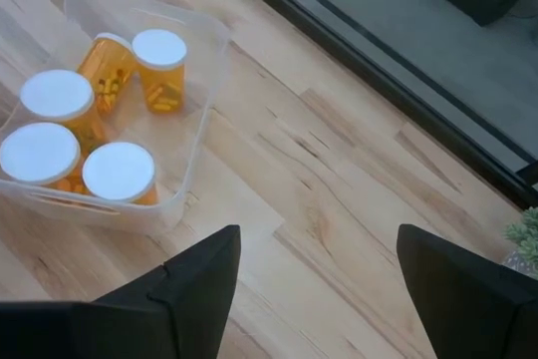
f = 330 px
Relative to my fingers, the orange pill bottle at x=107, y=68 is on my left.
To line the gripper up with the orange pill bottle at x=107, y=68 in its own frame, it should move 17.8 centimeters to the left and 4.9 centimeters up.
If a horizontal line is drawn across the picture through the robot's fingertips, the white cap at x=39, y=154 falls above it.
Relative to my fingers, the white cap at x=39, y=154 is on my left.
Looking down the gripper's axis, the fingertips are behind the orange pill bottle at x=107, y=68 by 21.6 centimeters.
